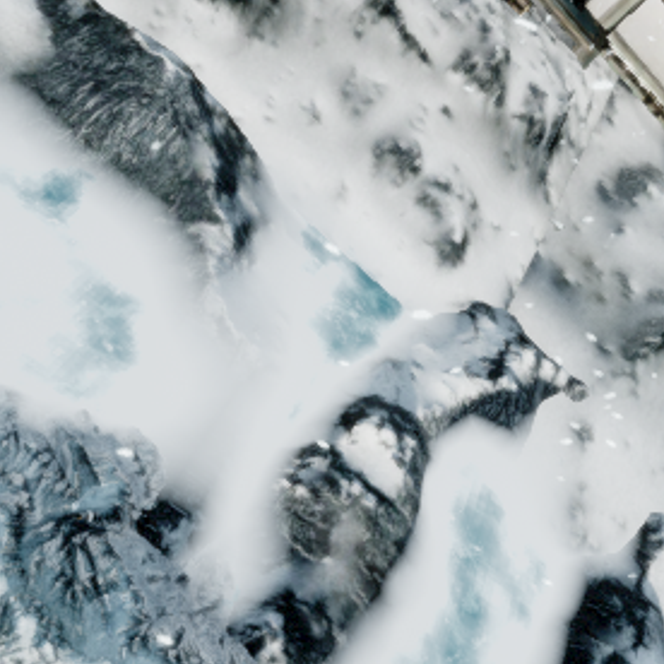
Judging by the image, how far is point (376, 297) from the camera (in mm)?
7125

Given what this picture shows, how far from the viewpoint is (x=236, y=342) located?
225 inches

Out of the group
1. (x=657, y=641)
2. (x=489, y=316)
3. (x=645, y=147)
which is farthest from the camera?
(x=645, y=147)

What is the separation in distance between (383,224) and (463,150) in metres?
1.34

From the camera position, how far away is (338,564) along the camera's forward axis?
5027 mm

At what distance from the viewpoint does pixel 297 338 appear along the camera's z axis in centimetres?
618

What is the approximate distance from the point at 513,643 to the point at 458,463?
156 cm

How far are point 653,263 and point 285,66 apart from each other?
15.4 feet

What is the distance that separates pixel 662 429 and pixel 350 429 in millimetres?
4047

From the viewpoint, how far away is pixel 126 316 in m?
5.55

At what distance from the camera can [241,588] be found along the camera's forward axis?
4.82 metres

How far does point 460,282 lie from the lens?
7.31 m

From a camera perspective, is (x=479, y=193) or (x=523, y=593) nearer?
(x=523, y=593)

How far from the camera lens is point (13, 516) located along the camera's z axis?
3894 mm

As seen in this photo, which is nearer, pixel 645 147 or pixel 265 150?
pixel 265 150

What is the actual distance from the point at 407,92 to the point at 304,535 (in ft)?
14.6

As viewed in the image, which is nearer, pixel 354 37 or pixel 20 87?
pixel 20 87

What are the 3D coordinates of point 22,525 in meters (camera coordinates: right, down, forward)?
(-1.41, 0.93, 3.93)

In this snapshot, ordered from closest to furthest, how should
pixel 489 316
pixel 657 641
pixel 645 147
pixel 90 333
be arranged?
1. pixel 90 333
2. pixel 657 641
3. pixel 489 316
4. pixel 645 147

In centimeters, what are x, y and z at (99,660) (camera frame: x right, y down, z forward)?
(-103, 152, 371)

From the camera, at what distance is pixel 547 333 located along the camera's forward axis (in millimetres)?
7718

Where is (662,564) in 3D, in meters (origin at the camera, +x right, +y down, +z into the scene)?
(3.24, 2.28, 6.96)

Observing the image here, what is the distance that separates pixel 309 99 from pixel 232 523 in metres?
3.83
